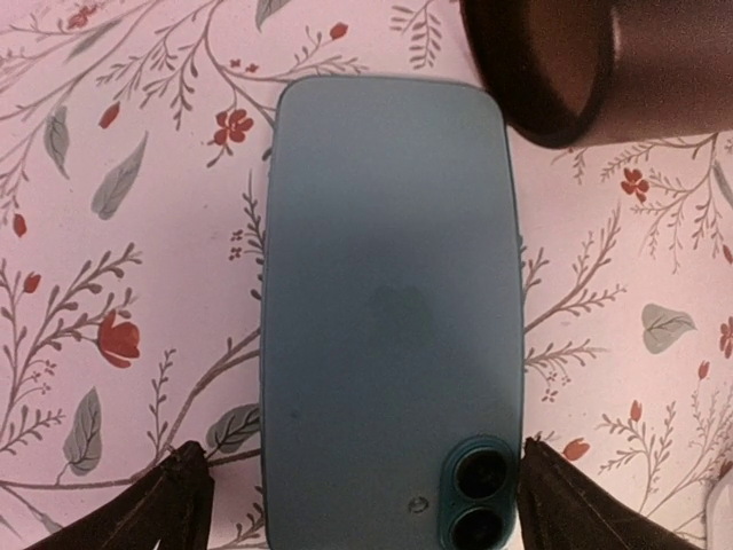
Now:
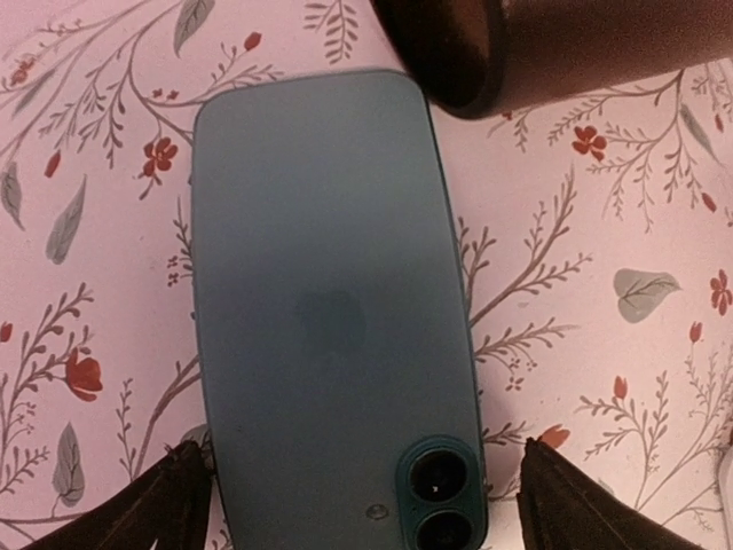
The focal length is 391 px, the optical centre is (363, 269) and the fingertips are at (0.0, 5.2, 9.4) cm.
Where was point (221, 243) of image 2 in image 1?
[298, 223]
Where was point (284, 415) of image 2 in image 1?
[341, 401]
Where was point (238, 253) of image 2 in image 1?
[312, 237]
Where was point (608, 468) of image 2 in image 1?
[617, 484]
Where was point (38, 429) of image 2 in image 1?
[55, 390]
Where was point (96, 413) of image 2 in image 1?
[128, 380]
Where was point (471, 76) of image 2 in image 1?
[550, 106]
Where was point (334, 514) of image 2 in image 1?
[374, 503]
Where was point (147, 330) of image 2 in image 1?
[200, 302]
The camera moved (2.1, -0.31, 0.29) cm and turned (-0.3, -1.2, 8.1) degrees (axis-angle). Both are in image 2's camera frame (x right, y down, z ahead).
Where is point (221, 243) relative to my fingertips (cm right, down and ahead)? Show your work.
Same point in image 1: (298, 223)
Lens distortion: small
Corrected for the turn = (298, 223) rotated by (0.3, 1.2, -8.1) degrees = (300, 230)
Disparity in x = 300 - 221 = 79 px
Pixels from centre = 300 - 363 = -63 px
Depth = (focal length × move right - pixels from centre × move ahead) / disparity = (391 × 2.1 - (-63) × 0.29) / 79 = (821.1 - (-18.27)) / 79 = 839.37 / 79 = 10.6 cm
Right of the camera ≈ -4.0 cm
Down from the camera ≈ -0.7 cm
From the fingertips = (right, down, depth) - fingertips = (-4.0, -0.7, 10.6) - (0.0, 5.2, 9.4) = (-4.0, -5.9, 1.2) cm
Between the fingers? no
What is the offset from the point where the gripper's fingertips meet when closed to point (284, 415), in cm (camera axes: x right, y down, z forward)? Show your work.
Same point in image 1: (341, 401)
Lens distortion: small
Corrected for the turn = (341, 401) rotated by (0.3, 1.2, -8.1) degrees = (368, 400)
Disparity in x = 368 - 284 = 84 px
Pixels from centre = 368 - 363 = 5 px
Depth = (focal length × move right - pixels from centre × move ahead) / disparity = (391 × 2.1 - 5 × 0.29) / 84 = (821.1 - 1.45) / 84 = 819.65 / 84 = 9.8 cm
Right of the camera ≈ -2.1 cm
Down from the camera ≈ 3.9 cm
From the fingertips = (right, down, depth) - fingertips = (-2.1, 3.9, 9.8) - (0.0, 5.2, 9.4) = (-2.1, -1.3, 0.4) cm
Between the fingers? maybe
